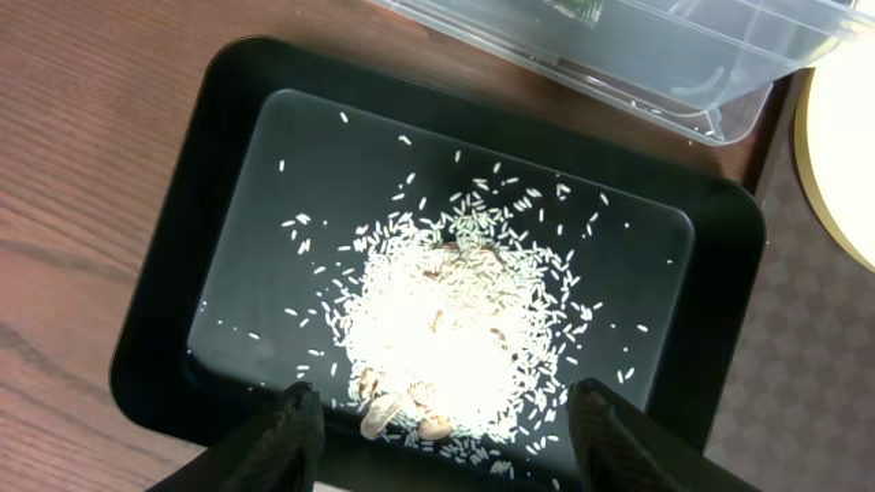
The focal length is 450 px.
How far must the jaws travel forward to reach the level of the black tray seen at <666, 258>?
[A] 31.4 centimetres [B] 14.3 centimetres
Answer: B
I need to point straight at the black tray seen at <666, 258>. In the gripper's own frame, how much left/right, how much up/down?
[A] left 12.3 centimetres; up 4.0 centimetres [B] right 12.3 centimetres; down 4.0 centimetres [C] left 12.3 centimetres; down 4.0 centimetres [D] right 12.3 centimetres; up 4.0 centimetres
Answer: B
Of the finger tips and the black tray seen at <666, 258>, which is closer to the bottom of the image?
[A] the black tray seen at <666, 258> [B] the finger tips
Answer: B
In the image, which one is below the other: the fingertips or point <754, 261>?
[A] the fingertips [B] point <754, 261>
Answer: A
